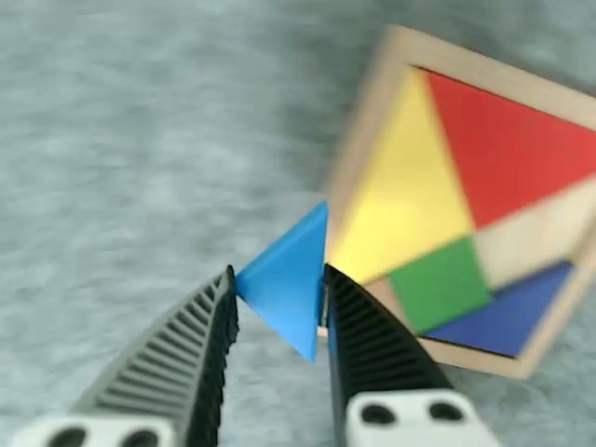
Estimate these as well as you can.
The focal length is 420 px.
(1) Please tell me the depth of the light blue triangle @ x=288, y=283 as seen from the camera.
Options: 0.234 m | 0.117 m | 0.469 m
Solution: 0.117 m
(2) The spot at pixel x=259, y=375 is it farther from camera than the spot at pixel x=419, y=413?
Options: No | Yes
Solution: Yes
(3) From where the camera sits, does the spot at pixel x=238, y=240 lie nearer than the spot at pixel x=318, y=25?
Options: No | Yes
Solution: No
(4) For this image, determine the depth of the spot at pixel x=10, y=20.
Options: 0.072 m | 0.036 m | 0.142 m | 0.019 m
Solution: 0.142 m
(5) Estimate how far from the lens the spot at pixel x=30, y=166 is.
Options: 0.302 m | 0.161 m
Solution: 0.161 m
(6) What's the distance to the spot at pixel x=447, y=325 from the camera position?
Options: 0.186 m | 0.116 m
Solution: 0.186 m
(7) Say how far the light blue triangle @ x=288, y=283 is from the spot at pixel x=10, y=20.
Options: 0.130 m | 0.258 m
Solution: 0.130 m
(8) What's the as-the-crow-flies distance from the spot at pixel x=318, y=25 to the spot at pixel x=238, y=240?
Options: 0.086 m | 0.132 m | 0.056 m | 0.201 m
Solution: 0.086 m
